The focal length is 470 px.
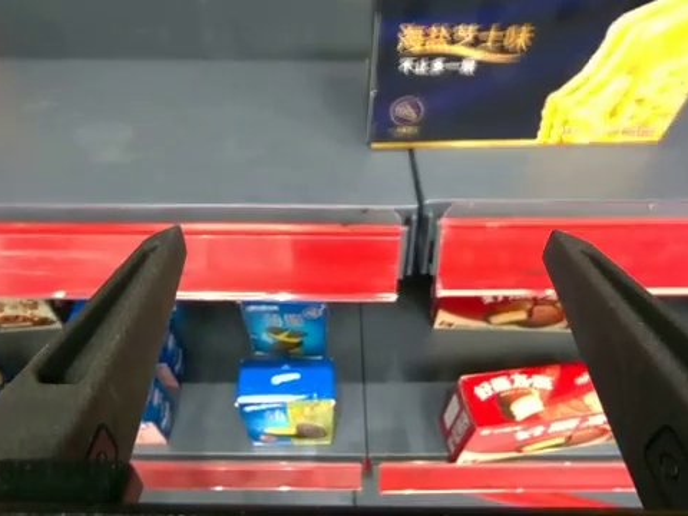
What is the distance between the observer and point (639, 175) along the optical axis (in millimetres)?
237

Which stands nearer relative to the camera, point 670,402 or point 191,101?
point 670,402

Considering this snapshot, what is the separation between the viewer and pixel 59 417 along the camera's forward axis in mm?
67

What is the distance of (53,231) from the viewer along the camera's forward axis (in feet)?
0.711

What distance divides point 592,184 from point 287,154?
15.5 centimetres

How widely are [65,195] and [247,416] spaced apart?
32.0 centimetres

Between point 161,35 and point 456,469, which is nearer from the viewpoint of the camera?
point 161,35

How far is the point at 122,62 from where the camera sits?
306mm

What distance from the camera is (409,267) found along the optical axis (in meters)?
0.237

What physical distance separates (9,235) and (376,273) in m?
0.176

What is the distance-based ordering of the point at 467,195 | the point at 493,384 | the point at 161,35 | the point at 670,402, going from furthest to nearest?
the point at 493,384 > the point at 161,35 > the point at 467,195 > the point at 670,402

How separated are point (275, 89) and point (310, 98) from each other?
0.077 feet

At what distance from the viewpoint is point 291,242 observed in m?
0.222

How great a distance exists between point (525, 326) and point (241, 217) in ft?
1.728

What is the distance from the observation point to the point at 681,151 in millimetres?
250

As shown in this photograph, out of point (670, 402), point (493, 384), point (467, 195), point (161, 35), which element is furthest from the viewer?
point (493, 384)

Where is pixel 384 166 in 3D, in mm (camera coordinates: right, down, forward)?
(21, -47, 244)

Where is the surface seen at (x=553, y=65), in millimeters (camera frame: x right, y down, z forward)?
(98, -90, 219)

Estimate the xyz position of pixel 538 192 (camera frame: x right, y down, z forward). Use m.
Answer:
(0.095, -0.032, 0.229)

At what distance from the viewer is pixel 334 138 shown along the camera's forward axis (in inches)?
10.14

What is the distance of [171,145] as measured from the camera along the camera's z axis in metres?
0.251

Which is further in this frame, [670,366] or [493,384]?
[493,384]

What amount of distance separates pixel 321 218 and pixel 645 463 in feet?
0.532
